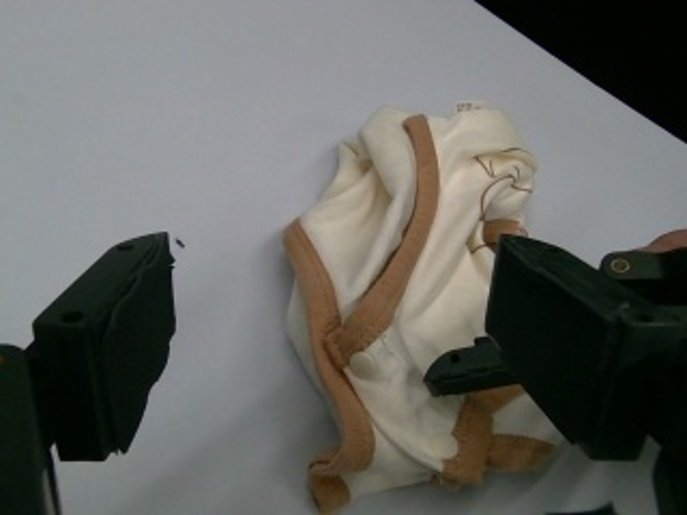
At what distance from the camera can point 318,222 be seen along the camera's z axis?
0.205 m

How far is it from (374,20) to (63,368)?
1.284ft

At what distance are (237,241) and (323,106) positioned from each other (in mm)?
126

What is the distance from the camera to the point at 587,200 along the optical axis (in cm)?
32.7

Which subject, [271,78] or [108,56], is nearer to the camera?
[108,56]

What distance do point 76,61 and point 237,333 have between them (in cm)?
19.0

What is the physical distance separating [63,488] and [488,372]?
13.8cm

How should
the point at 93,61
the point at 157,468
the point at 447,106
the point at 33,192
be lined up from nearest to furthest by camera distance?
the point at 157,468
the point at 33,192
the point at 93,61
the point at 447,106

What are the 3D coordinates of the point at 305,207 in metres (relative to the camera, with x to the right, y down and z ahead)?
(-0.020, -0.026, 0.240)

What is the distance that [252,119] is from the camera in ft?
0.872

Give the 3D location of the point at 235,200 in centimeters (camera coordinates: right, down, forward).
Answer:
(-5.4, -2.8, 22.7)

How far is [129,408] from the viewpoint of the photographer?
2.99 inches

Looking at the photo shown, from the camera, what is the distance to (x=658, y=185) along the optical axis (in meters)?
0.369

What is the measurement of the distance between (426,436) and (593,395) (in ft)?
0.292

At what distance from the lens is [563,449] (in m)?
0.207

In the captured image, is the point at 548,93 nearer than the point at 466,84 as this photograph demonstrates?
No

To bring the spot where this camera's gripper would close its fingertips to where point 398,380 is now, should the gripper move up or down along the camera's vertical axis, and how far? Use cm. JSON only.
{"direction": "down", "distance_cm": 3.4}

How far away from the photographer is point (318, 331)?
16.4 centimetres

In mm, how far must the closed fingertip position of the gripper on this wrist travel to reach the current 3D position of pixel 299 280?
73

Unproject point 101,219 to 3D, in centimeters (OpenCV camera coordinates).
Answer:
(-10.7, -1.7, 19.6)

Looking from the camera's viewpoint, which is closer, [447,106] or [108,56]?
[108,56]

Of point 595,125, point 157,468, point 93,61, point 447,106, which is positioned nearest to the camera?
point 157,468

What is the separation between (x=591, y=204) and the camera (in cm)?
32.5

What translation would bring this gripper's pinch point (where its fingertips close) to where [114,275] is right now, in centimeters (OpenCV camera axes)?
(-4.0, -0.3, -3.4)

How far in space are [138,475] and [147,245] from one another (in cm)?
9.6

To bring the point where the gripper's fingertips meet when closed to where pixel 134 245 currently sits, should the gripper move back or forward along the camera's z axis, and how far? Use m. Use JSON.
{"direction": "back", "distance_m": 0.021}

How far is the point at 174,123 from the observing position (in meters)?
0.244
